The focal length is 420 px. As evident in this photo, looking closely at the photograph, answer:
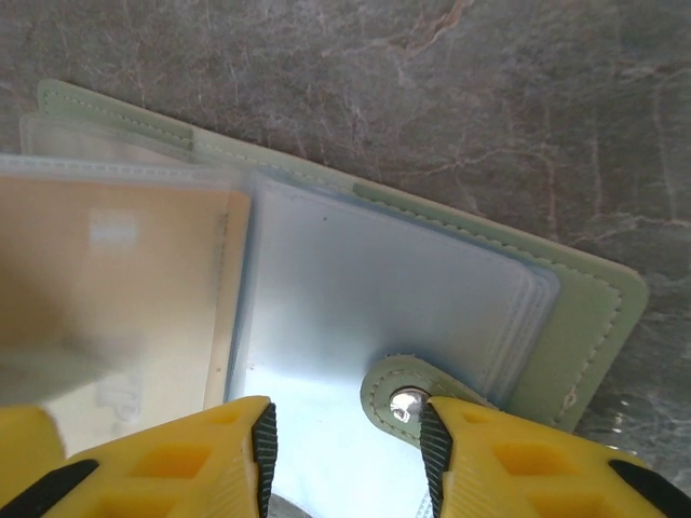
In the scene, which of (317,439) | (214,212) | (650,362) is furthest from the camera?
(317,439)

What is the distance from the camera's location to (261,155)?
0.329ft

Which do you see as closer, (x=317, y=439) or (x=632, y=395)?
(x=632, y=395)

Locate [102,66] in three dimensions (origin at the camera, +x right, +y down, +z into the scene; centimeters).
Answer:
(-6.7, -5.1, 11.3)

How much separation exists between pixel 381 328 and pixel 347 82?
0.055 metres

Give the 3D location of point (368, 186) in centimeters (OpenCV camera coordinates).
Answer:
(0.4, -1.5, 9.2)

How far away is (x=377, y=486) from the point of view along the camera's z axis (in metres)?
0.116

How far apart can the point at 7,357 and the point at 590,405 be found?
0.380ft

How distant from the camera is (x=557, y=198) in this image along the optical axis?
7.7 centimetres

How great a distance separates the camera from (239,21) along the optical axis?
92mm

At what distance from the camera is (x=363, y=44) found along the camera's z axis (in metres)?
0.082

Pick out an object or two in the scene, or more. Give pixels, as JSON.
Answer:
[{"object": "yellow credit card", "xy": [119, 285]}]

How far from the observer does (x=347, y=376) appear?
0.109 metres

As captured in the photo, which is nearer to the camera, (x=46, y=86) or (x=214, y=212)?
(x=214, y=212)

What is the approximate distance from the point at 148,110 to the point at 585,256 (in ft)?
0.359

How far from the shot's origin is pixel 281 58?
0.091m

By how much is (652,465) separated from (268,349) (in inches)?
3.59

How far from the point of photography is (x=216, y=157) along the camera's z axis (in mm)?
106
